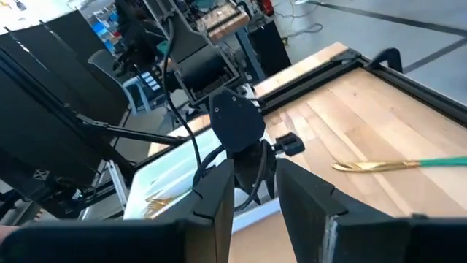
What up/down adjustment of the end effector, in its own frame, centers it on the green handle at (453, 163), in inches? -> 4.3 inches down
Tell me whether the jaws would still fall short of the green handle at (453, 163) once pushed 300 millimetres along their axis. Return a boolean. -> false
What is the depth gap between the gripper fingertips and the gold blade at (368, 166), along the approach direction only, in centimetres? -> roughly 26.3 centimetres
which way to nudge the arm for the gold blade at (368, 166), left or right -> right
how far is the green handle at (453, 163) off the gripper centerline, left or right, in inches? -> 12.2 inches to the right
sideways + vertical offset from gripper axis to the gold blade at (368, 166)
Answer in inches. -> 8.8 inches to the right, 5.7 inches down
